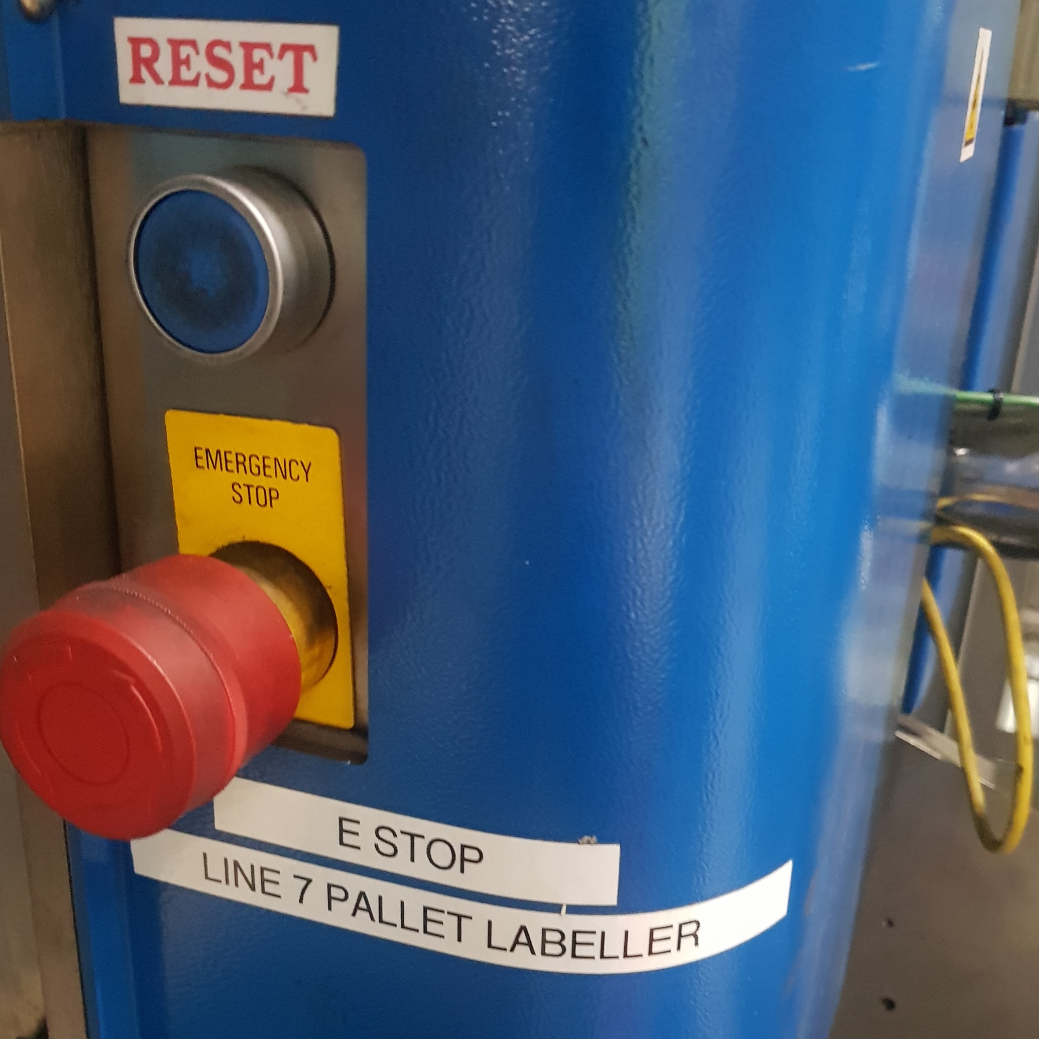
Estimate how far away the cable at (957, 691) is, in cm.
33.0
